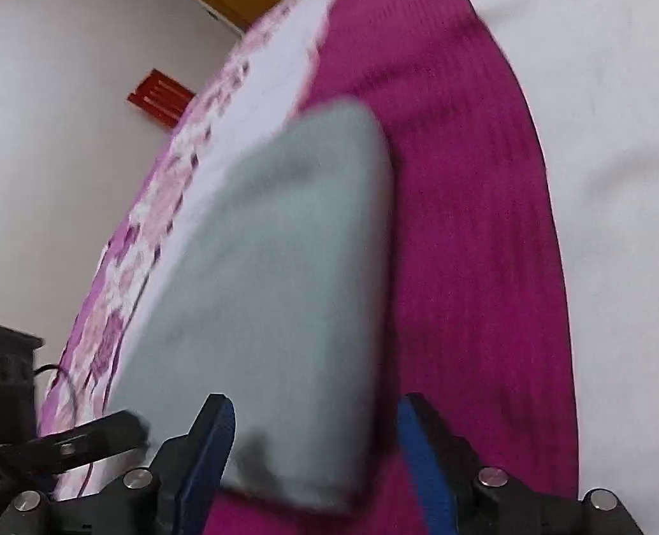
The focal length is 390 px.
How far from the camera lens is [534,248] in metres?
0.110

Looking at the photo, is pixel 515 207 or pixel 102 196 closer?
pixel 515 207

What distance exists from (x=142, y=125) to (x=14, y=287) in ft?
3.923

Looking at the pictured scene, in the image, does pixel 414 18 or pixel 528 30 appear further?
pixel 414 18

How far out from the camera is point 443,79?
19.8cm

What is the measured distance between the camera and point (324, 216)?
162 mm

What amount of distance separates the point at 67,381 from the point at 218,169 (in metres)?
0.428

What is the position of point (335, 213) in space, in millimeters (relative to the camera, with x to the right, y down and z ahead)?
(2, -22, 158)

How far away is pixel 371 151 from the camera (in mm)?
172

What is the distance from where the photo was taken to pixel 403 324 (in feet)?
0.436

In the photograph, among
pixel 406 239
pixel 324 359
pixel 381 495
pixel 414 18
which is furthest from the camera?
pixel 414 18

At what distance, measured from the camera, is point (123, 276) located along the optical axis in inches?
20.82

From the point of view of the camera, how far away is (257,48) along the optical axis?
0.792 metres

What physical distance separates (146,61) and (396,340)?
2780 mm

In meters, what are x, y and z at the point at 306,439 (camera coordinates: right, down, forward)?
(-0.007, 0.053, 0.114)

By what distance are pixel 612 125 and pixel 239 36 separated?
12.002 ft

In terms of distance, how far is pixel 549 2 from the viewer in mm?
165

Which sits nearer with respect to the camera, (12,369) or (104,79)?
(12,369)

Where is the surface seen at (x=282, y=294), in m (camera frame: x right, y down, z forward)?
(-0.019, 0.011, 0.155)

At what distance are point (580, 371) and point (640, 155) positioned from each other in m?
0.072

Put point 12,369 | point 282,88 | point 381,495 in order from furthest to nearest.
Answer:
point 282,88, point 12,369, point 381,495

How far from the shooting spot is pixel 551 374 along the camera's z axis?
87 millimetres

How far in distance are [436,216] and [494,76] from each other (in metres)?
0.089
